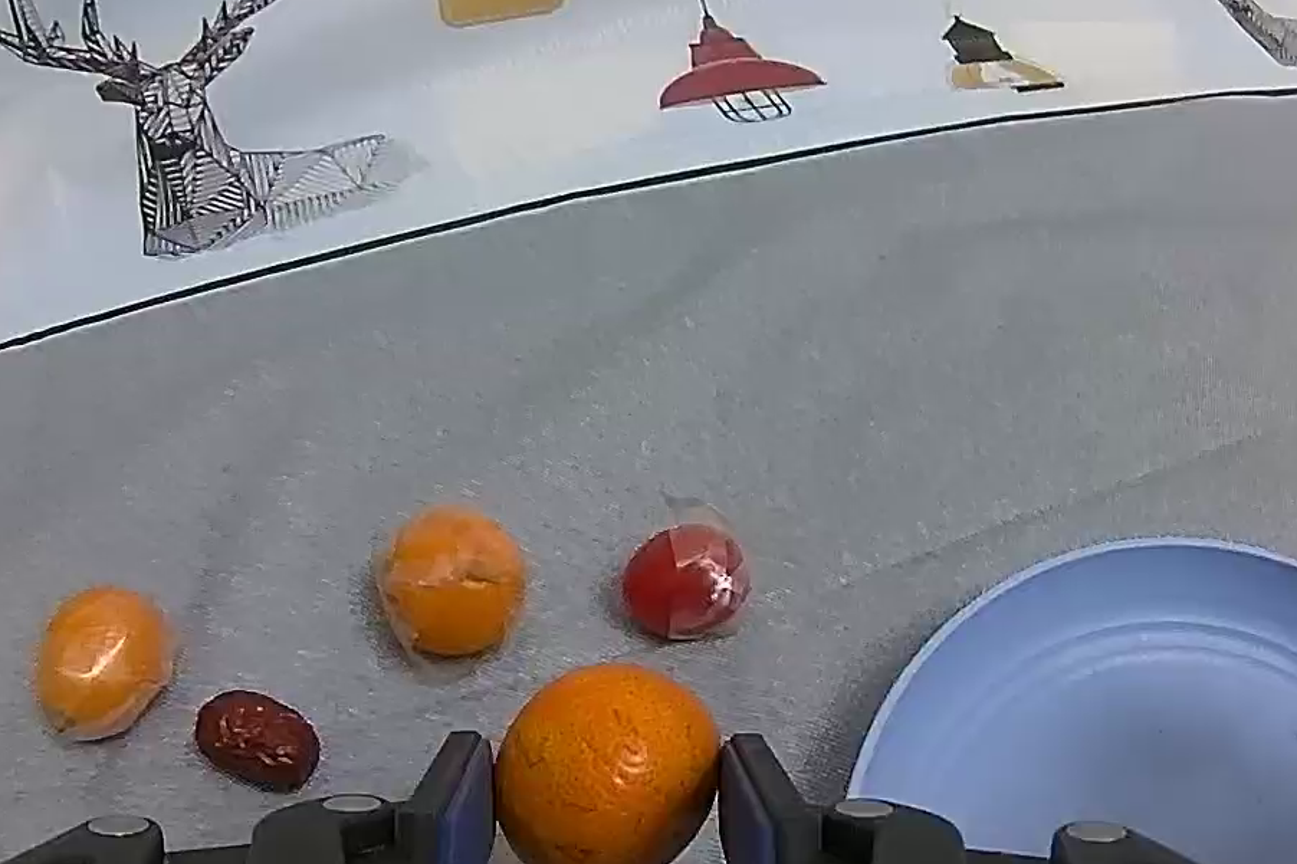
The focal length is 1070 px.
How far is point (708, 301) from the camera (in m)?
0.371
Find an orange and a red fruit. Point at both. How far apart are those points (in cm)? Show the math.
Orange: pixel (608, 761), depth ≈ 14.1 cm
Red fruit: pixel (688, 572), depth ≈ 27.2 cm
Gap in the image plane ≈ 2.5 cm
Depth gap = 27.2 - 14.1 = 13.1 cm
Straight-line distance = sqrt(gap in the image plane^2 + depth gap^2) = sqrt(2.5^2 + 13.1^2) = 13.3 cm
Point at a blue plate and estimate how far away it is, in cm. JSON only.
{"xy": [1231, 703], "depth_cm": 24.9}
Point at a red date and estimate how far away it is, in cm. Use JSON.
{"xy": [249, 735], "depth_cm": 24.6}
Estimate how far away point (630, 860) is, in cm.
13.9
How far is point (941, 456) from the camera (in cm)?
32.0
